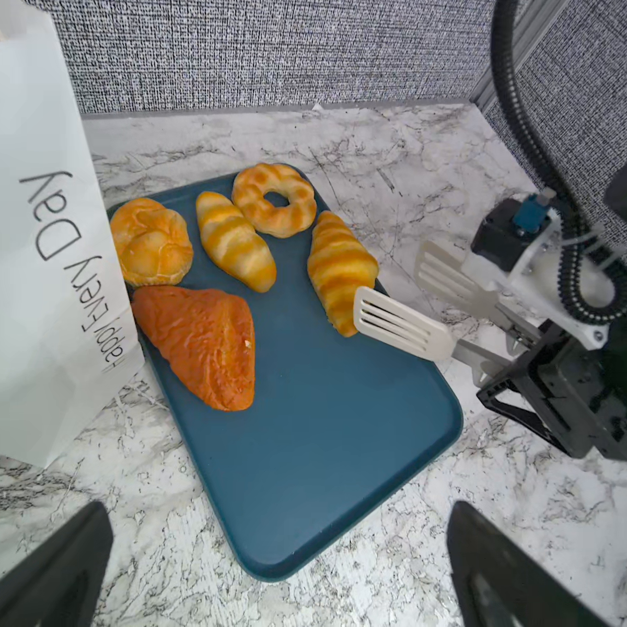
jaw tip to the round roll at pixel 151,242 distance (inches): 11
